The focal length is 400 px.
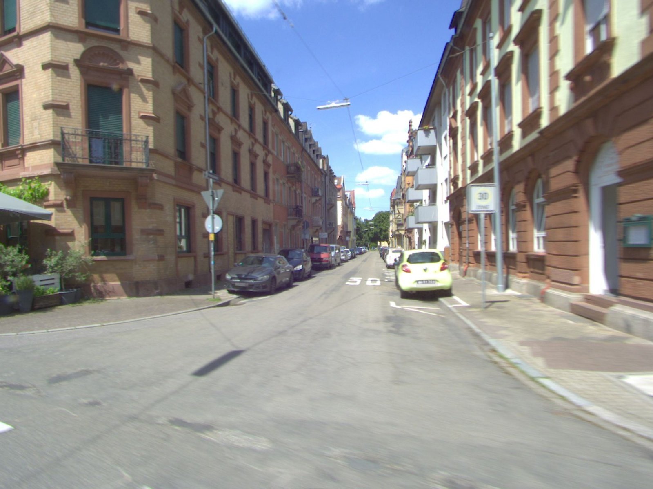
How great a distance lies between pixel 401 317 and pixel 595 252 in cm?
434

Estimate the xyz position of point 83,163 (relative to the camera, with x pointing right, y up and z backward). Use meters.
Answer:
(-7.62, 2.45, -12.34)

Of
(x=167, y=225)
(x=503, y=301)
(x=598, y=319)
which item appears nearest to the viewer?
(x=598, y=319)

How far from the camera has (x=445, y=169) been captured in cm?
2607

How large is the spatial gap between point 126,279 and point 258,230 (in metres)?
12.8

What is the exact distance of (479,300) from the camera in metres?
11.6

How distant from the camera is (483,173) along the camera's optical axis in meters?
17.1

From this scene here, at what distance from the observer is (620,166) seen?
24.3 ft

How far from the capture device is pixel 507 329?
7602 mm

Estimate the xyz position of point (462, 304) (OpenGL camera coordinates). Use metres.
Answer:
(3.70, -1.58, -11.03)

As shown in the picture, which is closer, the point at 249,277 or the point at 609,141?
the point at 609,141

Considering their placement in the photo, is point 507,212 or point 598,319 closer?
point 598,319

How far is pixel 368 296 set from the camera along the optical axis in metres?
13.3

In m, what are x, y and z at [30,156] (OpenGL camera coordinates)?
(-9.35, 2.67, -12.43)

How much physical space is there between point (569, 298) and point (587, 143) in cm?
320

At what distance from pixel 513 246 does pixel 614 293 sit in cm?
590

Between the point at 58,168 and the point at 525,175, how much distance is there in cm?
1411

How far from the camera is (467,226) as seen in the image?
20.0 meters

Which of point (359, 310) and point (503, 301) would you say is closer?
point (359, 310)

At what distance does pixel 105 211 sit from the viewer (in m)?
13.1

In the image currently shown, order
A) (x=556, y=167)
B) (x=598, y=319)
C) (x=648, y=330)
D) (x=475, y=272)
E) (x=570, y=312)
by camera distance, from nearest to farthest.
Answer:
(x=648, y=330)
(x=598, y=319)
(x=570, y=312)
(x=556, y=167)
(x=475, y=272)

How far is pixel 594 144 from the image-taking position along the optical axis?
27.5ft

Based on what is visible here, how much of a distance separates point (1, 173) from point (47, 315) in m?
6.41
